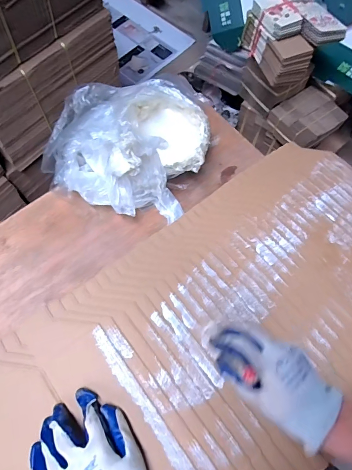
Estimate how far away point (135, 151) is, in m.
0.557
